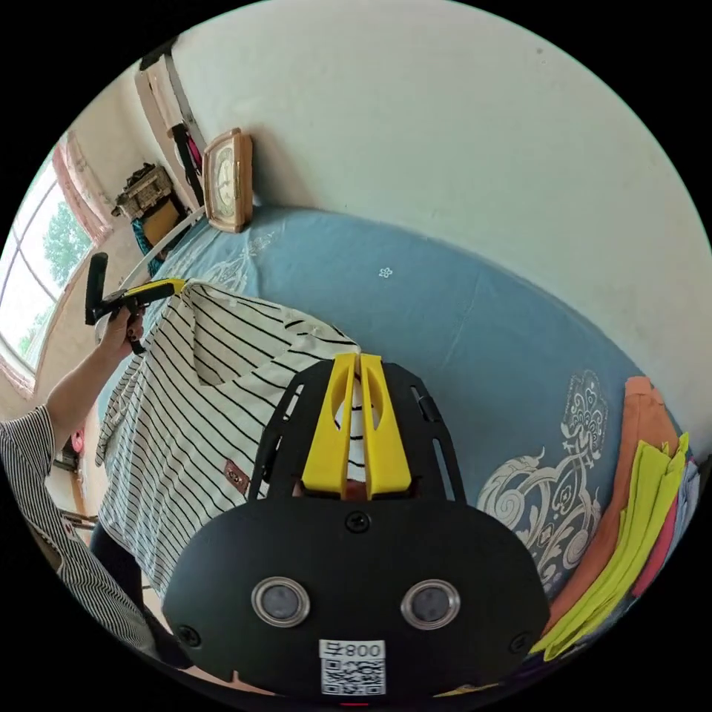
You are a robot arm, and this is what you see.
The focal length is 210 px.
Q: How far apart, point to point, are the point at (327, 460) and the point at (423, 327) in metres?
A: 0.249 meters
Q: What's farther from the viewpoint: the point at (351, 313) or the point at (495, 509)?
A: the point at (351, 313)
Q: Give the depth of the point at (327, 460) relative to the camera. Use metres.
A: 0.065 meters
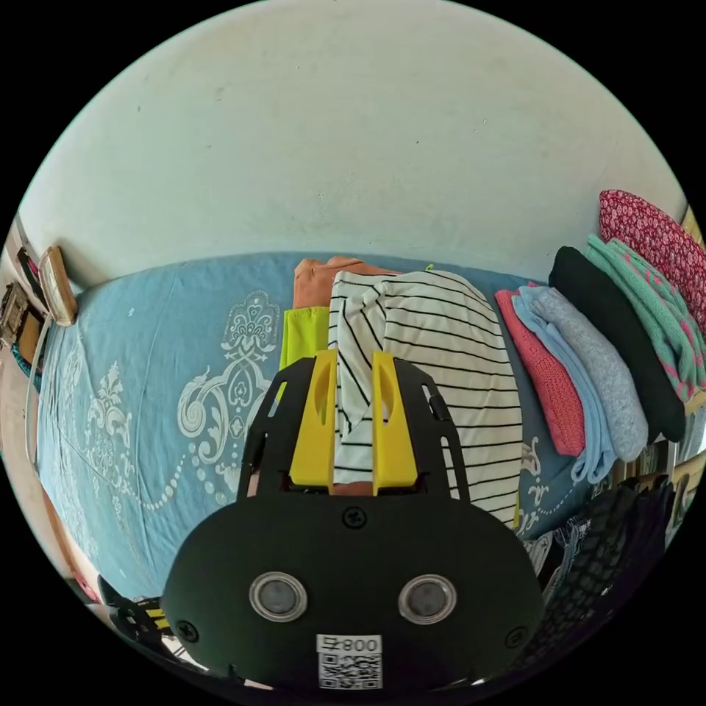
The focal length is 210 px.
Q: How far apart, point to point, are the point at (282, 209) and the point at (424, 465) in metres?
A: 0.446 meters
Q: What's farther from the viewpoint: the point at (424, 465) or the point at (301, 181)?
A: the point at (301, 181)
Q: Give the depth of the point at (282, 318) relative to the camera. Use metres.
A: 0.348 meters
